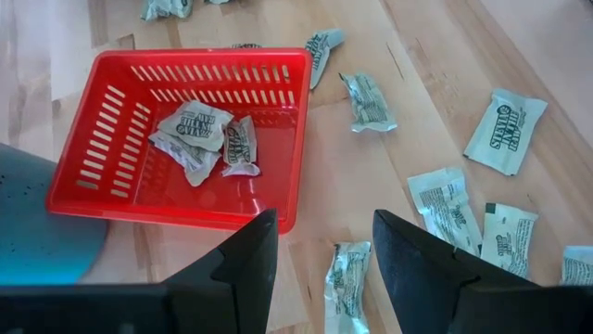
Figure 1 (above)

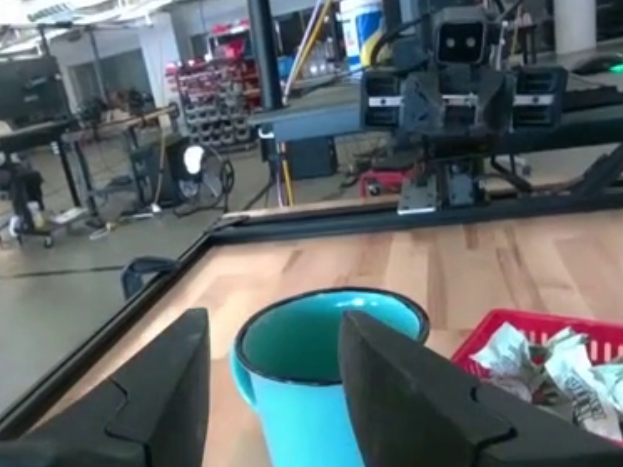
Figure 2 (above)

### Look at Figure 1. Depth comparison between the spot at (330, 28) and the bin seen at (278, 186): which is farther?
The spot at (330, 28).

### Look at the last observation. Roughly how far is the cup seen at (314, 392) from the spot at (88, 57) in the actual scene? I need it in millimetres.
5206 millimetres.

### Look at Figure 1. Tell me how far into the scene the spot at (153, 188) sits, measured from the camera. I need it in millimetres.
230 millimetres.

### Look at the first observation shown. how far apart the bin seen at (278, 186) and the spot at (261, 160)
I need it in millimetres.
24 millimetres.

